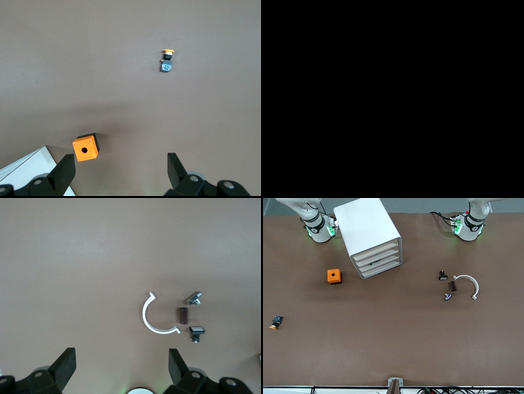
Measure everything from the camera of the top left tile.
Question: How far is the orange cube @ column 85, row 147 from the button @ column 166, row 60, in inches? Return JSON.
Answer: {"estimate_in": 16.8}

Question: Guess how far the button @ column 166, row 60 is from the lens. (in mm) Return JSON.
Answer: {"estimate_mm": 567}

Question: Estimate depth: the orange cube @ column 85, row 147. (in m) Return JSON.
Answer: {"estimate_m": 0.568}

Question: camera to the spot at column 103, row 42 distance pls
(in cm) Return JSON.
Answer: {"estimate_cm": 58.5}

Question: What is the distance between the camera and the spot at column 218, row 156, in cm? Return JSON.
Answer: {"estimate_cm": 63.8}

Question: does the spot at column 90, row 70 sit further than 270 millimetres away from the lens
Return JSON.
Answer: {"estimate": true}

